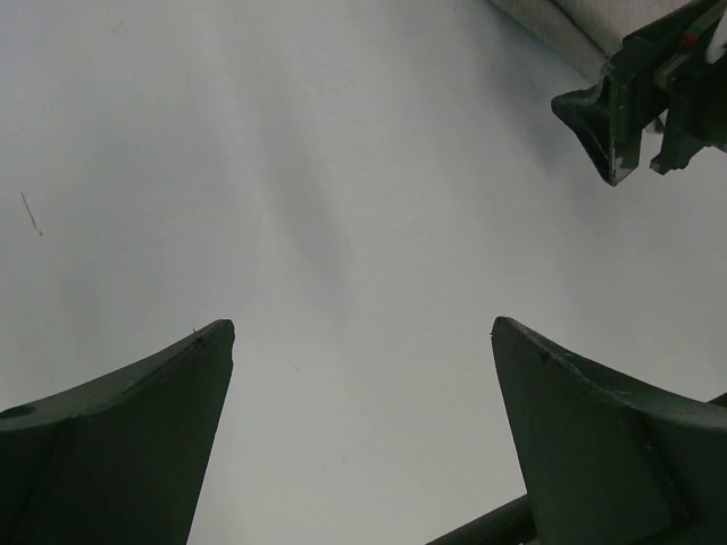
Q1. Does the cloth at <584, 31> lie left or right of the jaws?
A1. right

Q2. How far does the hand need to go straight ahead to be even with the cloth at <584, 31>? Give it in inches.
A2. around 10.7 inches

